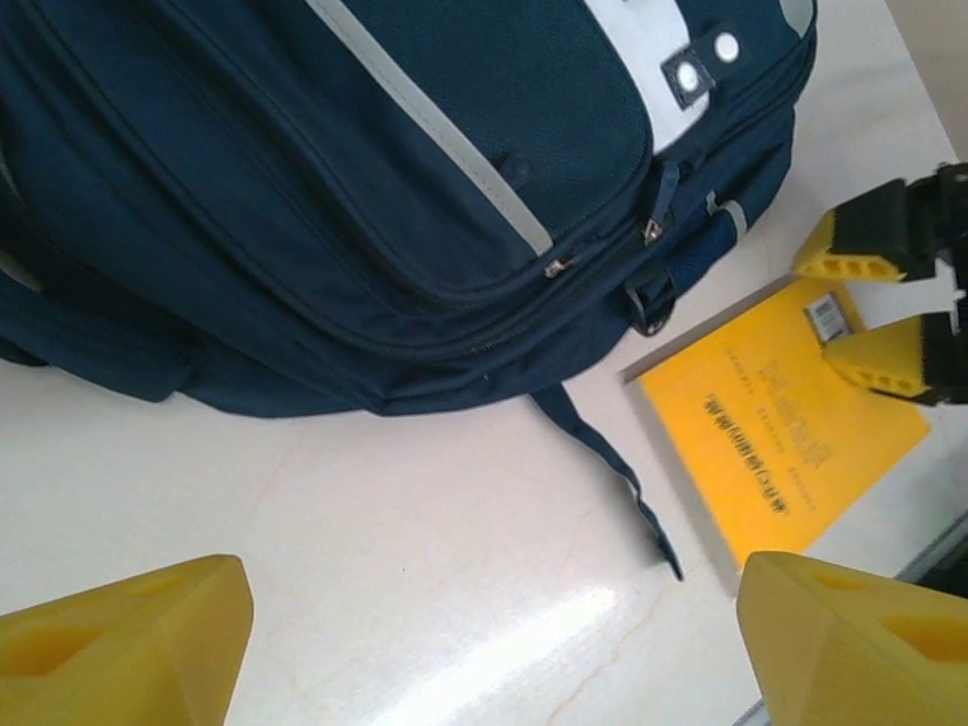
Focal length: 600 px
Suppose the strap at 552,400 is pushed on its right side, camera view. Does it slide toward the book at 781,442? -> No
To bring the book at 781,442 and the gripper together by moving only the book at 781,442, which way should it go in the camera view: right or left? -> Left
